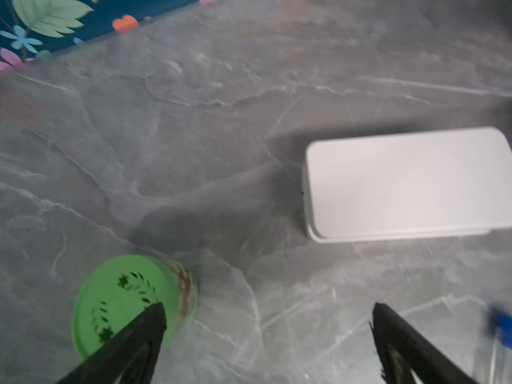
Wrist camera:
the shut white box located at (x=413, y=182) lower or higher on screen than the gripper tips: Higher
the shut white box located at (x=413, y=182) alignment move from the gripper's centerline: 95 millimeters to the right and 28 millimeters up
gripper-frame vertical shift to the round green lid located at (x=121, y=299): 35 millimeters down
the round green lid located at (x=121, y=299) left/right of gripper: Left
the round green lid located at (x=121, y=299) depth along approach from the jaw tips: 35 millimeters
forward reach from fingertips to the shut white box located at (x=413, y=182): 70 millimeters
